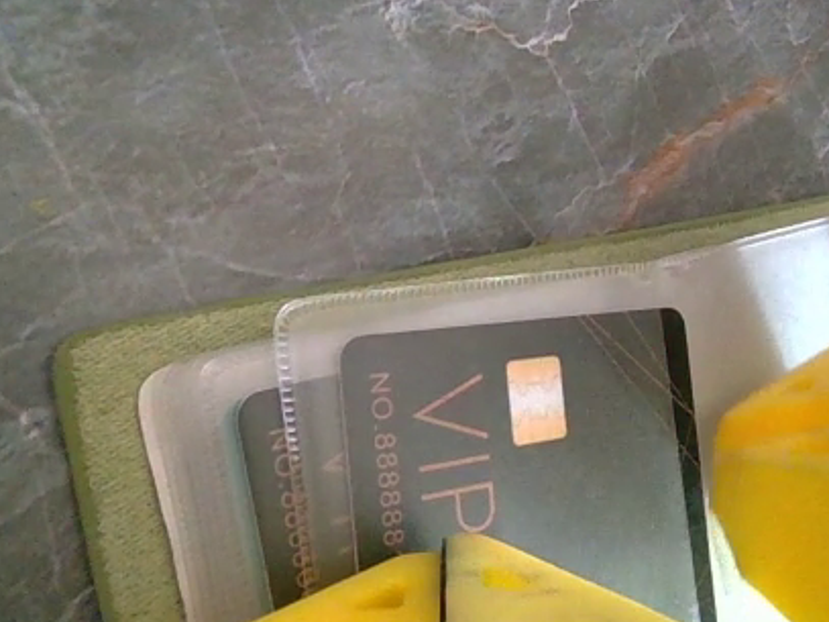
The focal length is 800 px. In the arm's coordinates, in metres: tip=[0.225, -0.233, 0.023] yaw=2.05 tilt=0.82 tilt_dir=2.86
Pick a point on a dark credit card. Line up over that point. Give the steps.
Dark credit card: at (540, 433)
Where the gripper would land: (391, 561)
Gap right in the image ≈ 0.016 m
Gap up in the image ≈ 0.016 m
Image right, in the arm's axes = (cos(yaw), sin(yaw)) = (cos(2.05), sin(2.05)) = (-0.461, 0.887)
Image up, in the arm's axes = (-sin(yaw), cos(yaw)) = (-0.887, -0.461)
Move = gap right × image right + gap up × image up = 0.016 × (-0.461, 0.887) + 0.016 × (-0.887, -0.461) = (-0.022, 0.007) m
Target = tip + move = (0.225, -0.233) + (-0.022, 0.007) = (0.203, -0.226) m
Length of the move = √((-0.022)² + 0.007²) = 0.023 m
Lined up before the move (within 0.02 m)? 0.023 ≥ 0.02, so no
